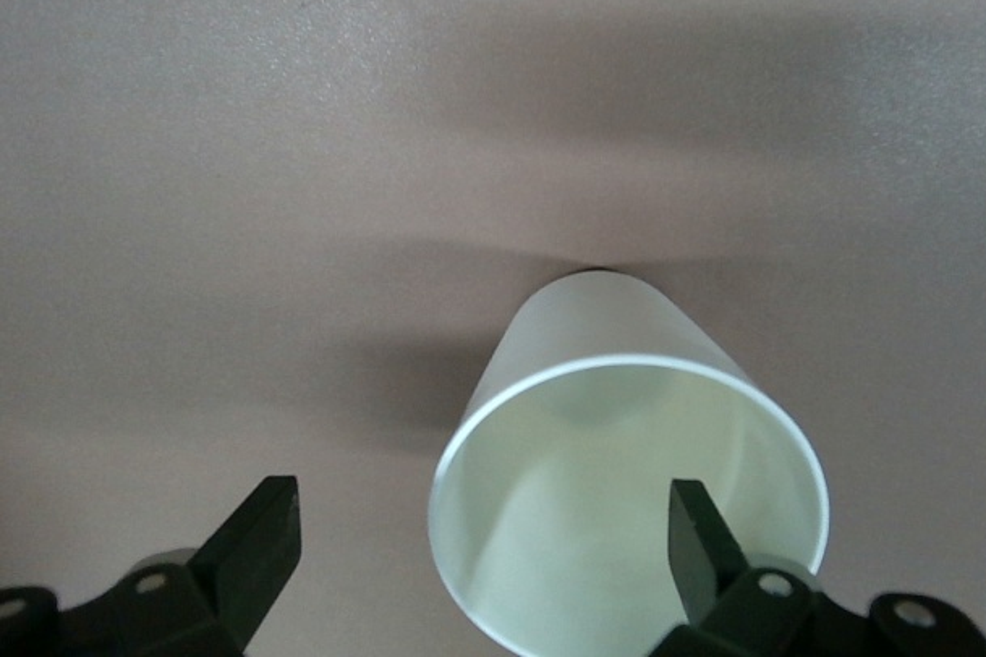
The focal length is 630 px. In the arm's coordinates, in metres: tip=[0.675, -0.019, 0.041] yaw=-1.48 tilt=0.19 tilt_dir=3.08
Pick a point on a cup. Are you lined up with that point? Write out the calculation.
Cup: at (606, 398)
Spot straight below the gripper: (483, 512)
Error right in the picture ≈ 0.036 m
Error up in the picture ≈ 0.010 m
Picture right, in the arm's axes = (cos(yaw), sin(yaw)) = (cos(-1.48), sin(-1.48)) = (0.091, -0.996)
Picture up, in the arm's axes = (-sin(yaw), cos(yaw)) = (0.996, 0.091)
Move = error right * picture right + error up * picture up = 0.036 * (0.091, -0.996) + 0.010 * (0.996, 0.091) = (0.013, -0.035) m
Target = tip + move = (0.675, -0.019) + (0.013, -0.035) = (0.688, -0.054) m
Distance to move = sqrt(0.013^2 + (-0.035)^2) = 0.037 m
Lined up (within 0.02 m)? 0.037 >= 0.02, so no
